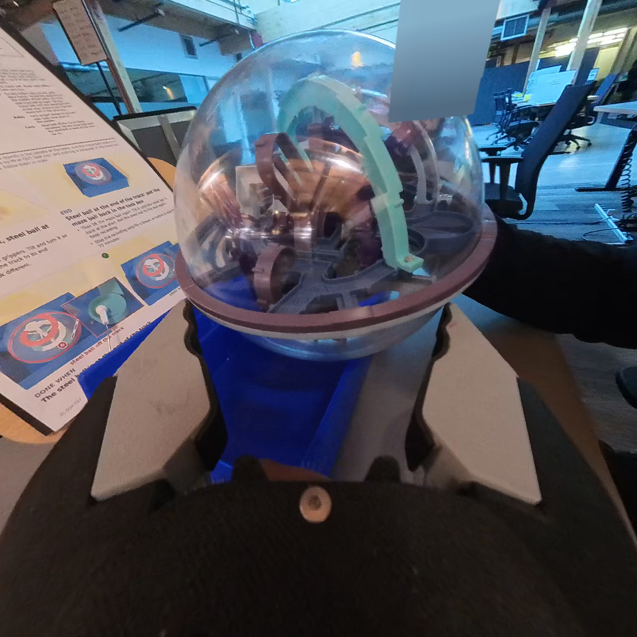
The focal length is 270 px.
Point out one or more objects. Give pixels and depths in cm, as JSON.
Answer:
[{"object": "blue task box", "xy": [275, 396], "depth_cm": 30.4}, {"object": "dark sleeve", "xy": [568, 282], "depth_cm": 28.6}, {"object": "instruction sheet", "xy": [69, 241], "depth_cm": 28.4}, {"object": "maze ball", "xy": [327, 206], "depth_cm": 9.5}]

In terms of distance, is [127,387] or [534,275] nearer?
[127,387]

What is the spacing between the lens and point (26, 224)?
0.865ft

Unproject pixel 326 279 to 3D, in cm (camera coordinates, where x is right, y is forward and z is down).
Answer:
(0.3, 9.3, -1.3)

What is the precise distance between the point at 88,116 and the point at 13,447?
0.409 meters

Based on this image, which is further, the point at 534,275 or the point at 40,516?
the point at 534,275

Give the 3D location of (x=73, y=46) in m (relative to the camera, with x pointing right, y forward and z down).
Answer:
(-1.821, 1.989, -2.021)

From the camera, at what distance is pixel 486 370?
0.084 m

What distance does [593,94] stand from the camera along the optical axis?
4459 millimetres

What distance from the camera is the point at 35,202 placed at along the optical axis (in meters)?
0.274

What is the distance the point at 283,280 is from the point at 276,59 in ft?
0.288

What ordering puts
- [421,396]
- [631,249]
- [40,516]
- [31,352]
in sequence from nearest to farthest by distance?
[40,516], [421,396], [31,352], [631,249]

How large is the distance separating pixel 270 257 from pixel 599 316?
374mm

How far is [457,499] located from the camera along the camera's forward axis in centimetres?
5.1

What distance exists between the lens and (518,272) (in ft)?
0.973

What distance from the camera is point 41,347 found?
25.0cm

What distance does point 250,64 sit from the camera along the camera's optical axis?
10.5 cm

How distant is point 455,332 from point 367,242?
0.156ft
